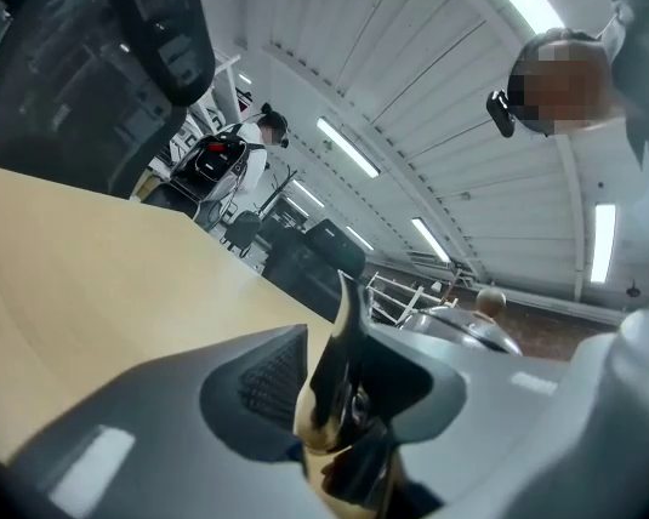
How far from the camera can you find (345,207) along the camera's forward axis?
3.52 m

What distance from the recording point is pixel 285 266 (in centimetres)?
59.0

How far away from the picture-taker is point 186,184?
0.56m

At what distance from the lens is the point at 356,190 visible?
2967 millimetres

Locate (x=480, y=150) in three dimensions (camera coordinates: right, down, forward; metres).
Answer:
(1.219, -0.825, 0.996)

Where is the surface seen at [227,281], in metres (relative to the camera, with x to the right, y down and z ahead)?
(-0.205, 0.050, 0.366)

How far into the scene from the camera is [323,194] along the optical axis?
3535mm

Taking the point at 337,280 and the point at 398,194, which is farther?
the point at 398,194

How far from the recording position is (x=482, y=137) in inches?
35.46

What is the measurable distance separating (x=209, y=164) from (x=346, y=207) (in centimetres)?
310.4

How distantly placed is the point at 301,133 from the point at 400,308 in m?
3.52

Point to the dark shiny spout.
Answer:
(341, 380)

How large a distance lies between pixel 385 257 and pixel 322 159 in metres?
2.36

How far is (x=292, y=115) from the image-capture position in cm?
215.2

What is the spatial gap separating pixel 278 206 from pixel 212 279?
3.60m

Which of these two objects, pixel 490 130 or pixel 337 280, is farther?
pixel 490 130

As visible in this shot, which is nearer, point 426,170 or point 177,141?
point 177,141

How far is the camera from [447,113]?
940 mm
